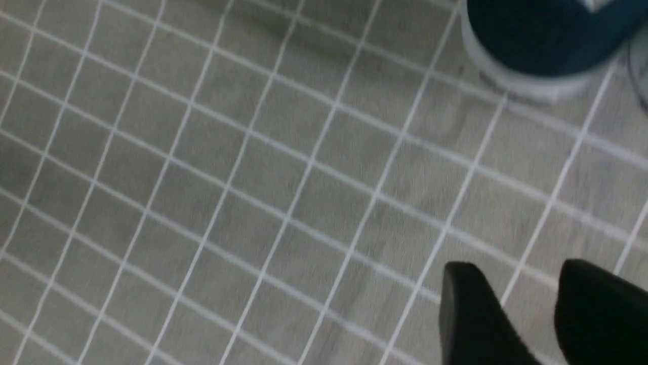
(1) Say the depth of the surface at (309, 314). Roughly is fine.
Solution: 30 cm
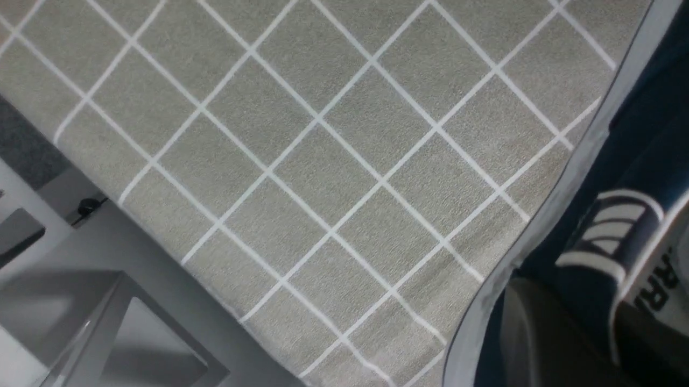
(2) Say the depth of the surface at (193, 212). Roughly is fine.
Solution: 27 cm
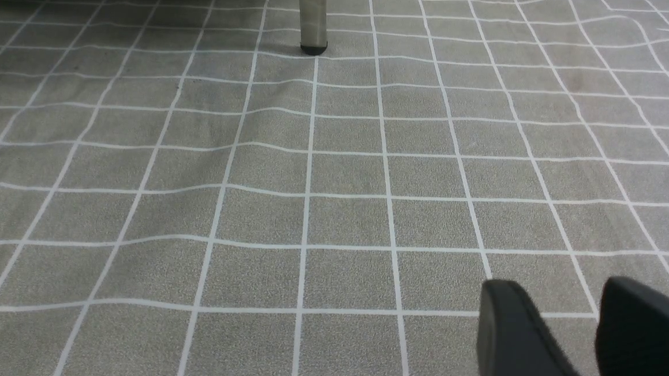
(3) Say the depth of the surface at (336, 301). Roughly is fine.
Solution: 25 cm
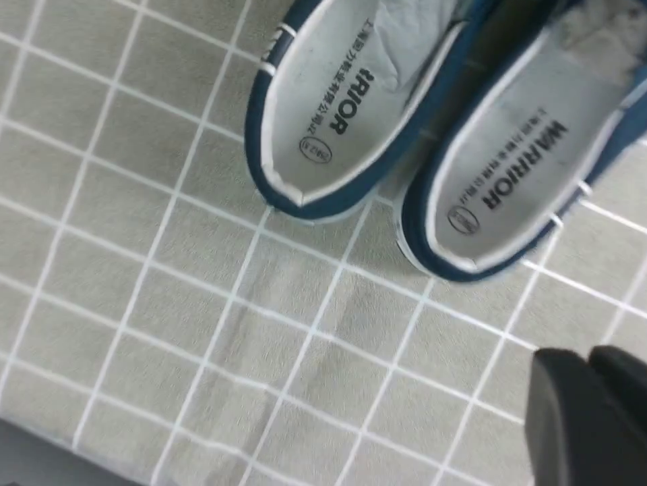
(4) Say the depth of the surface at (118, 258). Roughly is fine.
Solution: 33 cm
